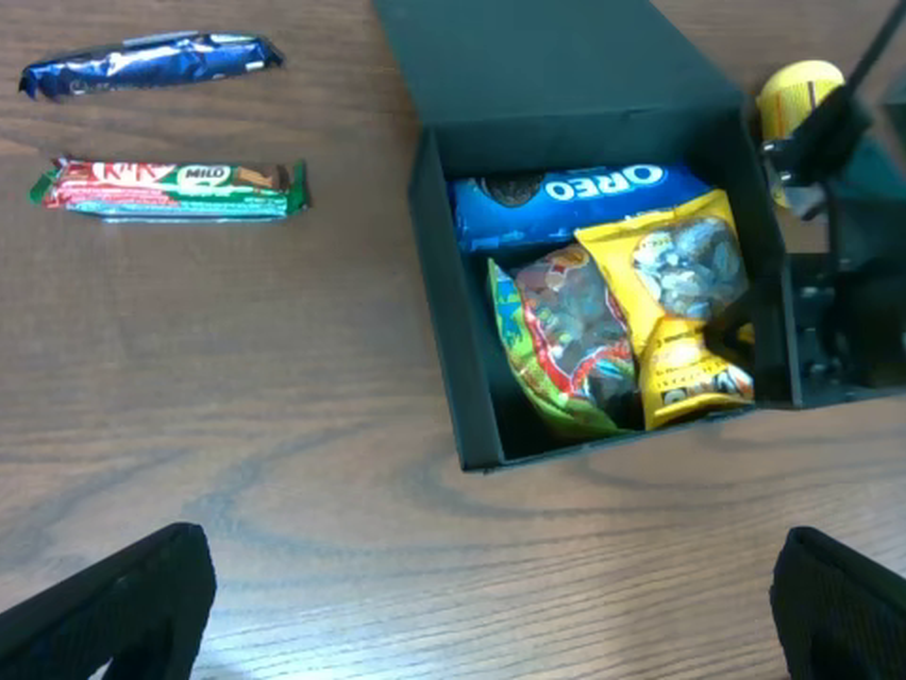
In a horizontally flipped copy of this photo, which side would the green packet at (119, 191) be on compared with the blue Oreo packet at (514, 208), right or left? right
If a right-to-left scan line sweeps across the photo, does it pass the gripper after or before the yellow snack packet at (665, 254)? after
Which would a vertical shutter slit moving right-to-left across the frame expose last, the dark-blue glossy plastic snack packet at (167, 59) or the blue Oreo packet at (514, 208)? the dark-blue glossy plastic snack packet
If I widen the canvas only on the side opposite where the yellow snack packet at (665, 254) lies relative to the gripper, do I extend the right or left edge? left
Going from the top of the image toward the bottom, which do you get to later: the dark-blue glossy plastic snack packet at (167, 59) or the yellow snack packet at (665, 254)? the yellow snack packet
